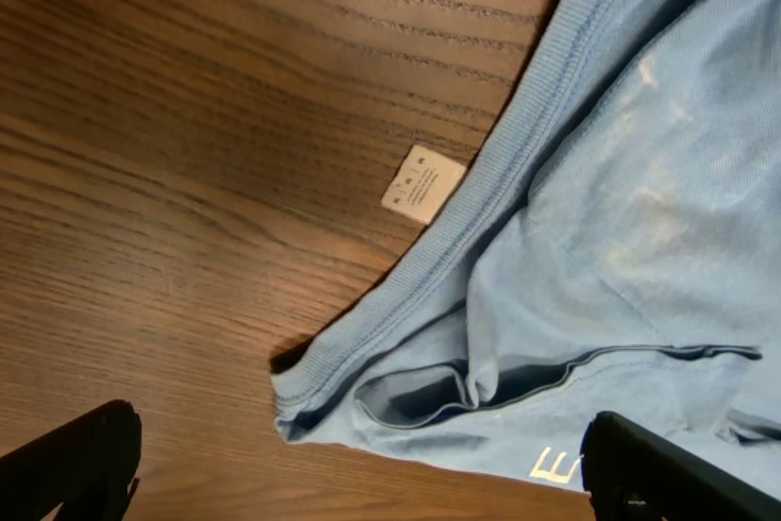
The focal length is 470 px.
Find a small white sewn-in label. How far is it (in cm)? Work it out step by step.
Location: (425, 181)
Edge pixels: (407, 214), (440, 155)
Apparent size = √((440 - 407)² + (214 - 155)²) = 68 px
Real size ≈ 2.5 cm
Depth = focal length · real size / apparent size = 470 · 2.5 / 68 = 17.3 cm
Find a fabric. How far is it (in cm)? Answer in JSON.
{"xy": [605, 287], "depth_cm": 20.2}
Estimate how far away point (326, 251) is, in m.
0.185
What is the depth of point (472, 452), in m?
0.259
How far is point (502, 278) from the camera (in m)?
0.192
